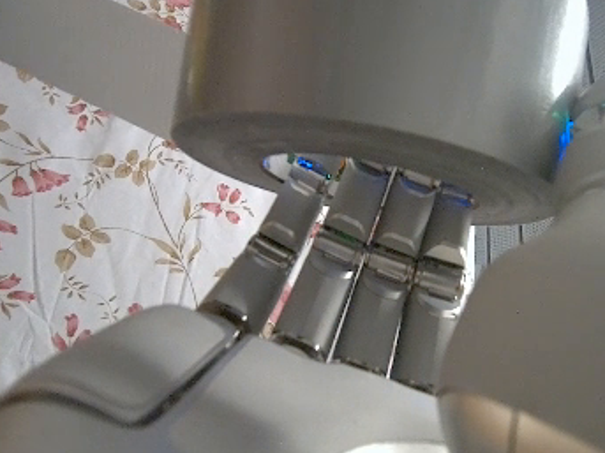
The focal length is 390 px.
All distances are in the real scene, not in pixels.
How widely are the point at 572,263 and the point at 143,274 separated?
56.1 centimetres

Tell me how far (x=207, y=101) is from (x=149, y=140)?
0.558 meters

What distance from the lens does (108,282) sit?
539 millimetres

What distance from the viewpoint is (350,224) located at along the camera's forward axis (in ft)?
0.390

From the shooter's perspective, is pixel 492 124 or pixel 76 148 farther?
pixel 76 148

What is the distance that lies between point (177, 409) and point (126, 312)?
1.690 ft

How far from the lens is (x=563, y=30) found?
90 mm

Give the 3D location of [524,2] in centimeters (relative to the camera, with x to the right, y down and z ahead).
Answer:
(5.0, -4.6, 8.6)

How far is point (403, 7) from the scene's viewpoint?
8.4 cm

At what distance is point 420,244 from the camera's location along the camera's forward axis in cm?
11.8

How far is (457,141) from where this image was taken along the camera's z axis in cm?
8.1

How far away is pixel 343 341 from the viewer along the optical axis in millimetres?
106

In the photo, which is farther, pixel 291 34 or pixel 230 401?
pixel 291 34

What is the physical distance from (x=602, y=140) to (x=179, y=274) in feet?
1.790

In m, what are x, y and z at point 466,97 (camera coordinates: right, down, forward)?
(0.035, -0.025, 0.082)

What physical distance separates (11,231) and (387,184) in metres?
0.541

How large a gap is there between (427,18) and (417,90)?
0.014m

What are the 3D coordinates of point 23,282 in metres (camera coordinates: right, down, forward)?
(-0.312, 0.064, 0.515)

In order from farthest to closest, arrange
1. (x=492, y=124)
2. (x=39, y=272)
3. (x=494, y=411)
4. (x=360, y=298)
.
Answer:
(x=39, y=272) → (x=360, y=298) → (x=492, y=124) → (x=494, y=411)

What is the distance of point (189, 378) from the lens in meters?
0.068

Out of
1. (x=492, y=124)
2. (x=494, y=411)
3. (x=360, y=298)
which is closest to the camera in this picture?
(x=494, y=411)

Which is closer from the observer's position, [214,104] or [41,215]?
[214,104]

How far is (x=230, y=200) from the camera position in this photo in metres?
0.624
